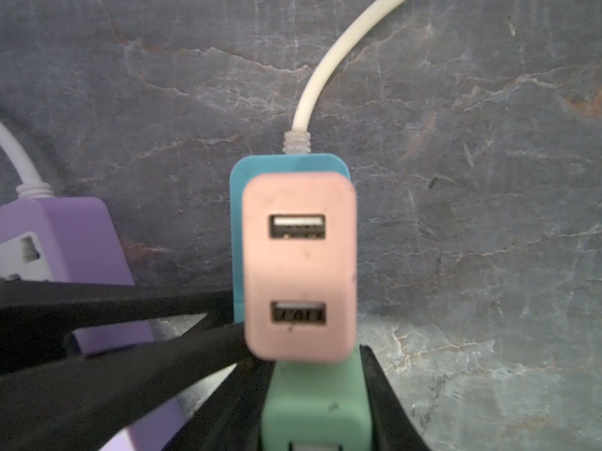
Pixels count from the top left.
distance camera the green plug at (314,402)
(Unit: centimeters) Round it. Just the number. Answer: 6
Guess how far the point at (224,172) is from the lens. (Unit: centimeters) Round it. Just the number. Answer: 14
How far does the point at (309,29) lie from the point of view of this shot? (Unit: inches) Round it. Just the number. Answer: 5
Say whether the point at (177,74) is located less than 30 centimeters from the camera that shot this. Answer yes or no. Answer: Yes
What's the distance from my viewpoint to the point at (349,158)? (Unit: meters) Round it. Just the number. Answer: 0.13
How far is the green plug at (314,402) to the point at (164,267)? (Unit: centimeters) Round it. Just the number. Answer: 12
